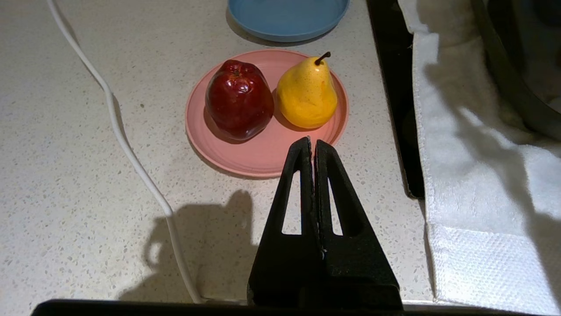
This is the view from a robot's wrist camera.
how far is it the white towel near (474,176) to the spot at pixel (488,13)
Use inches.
7.7 in.
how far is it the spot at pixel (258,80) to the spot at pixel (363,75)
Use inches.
6.6 in.
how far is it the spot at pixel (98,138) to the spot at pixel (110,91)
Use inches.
3.1 in.
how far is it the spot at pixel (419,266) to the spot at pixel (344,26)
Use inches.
14.0 in.
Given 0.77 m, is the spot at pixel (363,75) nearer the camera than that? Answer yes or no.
Yes.
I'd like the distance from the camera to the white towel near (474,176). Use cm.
29.8 cm.
